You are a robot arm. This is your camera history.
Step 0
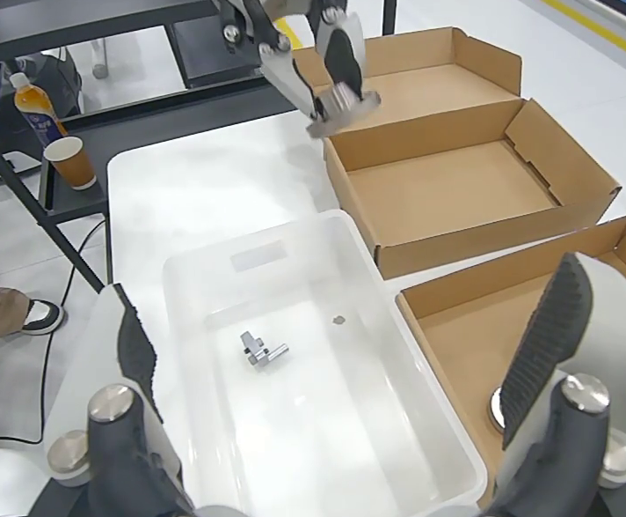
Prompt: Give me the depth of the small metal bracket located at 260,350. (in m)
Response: 0.448

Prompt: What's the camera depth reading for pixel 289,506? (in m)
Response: 0.374

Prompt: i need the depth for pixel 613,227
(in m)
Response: 0.473

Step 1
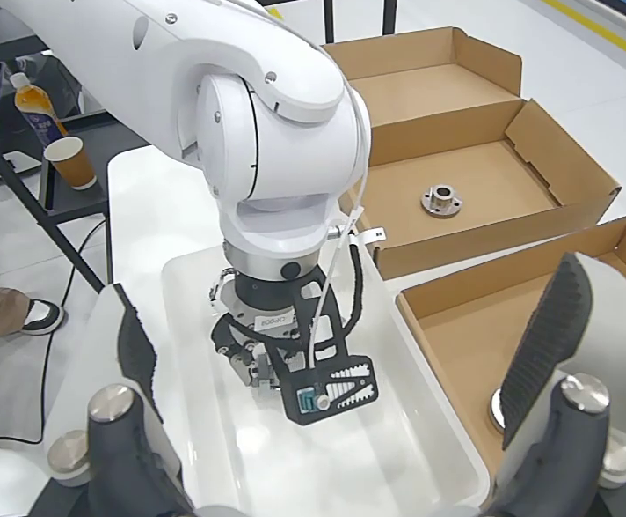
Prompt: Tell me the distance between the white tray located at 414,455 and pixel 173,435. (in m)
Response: 0.220

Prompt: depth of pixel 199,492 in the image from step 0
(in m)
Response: 0.370

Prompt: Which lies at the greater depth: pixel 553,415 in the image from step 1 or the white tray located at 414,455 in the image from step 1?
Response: white tray located at 414,455 in the image from step 1

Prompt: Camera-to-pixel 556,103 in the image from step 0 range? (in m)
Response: 1.629

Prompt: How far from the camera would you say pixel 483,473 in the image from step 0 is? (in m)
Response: 0.303

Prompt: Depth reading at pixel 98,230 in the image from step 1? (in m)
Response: 1.381

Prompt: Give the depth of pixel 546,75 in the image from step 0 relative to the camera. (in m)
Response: 1.755

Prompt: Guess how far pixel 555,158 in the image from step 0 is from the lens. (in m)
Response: 0.555

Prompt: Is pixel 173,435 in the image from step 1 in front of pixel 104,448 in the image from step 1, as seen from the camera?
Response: no

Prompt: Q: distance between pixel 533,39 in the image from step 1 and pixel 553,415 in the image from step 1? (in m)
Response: 2.405

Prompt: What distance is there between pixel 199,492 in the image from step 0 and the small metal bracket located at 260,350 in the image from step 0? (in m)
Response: 0.131

